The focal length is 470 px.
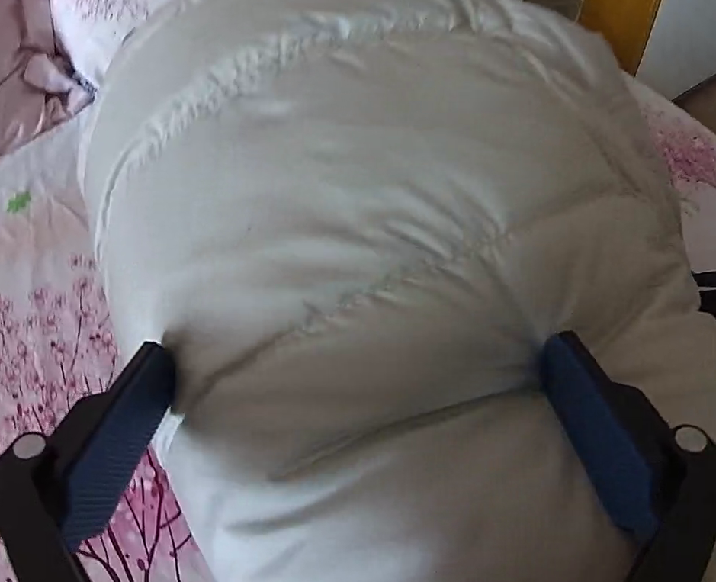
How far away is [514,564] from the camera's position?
79mm

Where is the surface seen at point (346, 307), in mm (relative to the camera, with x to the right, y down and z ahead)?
(-3, 4, 107)

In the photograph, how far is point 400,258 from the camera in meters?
0.110

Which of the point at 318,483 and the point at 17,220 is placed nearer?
the point at 318,483

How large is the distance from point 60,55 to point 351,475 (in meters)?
0.451

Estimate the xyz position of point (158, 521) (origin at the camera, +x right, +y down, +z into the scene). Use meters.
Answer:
(-0.088, 0.106, 0.179)

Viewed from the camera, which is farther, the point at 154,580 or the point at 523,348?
the point at 154,580

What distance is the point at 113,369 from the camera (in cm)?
21.8

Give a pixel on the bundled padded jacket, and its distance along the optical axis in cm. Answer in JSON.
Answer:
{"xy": [384, 211], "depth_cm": 11.3}

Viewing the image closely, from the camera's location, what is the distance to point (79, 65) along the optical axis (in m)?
0.337

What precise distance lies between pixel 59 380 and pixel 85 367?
1.8cm

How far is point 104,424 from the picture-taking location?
79 mm

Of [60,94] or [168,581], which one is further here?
[60,94]

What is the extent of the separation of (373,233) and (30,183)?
32.9cm

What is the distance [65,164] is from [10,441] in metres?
0.230

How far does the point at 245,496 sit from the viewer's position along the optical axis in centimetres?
10.1

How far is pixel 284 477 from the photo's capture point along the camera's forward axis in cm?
10.0

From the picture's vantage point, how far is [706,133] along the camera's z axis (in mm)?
443
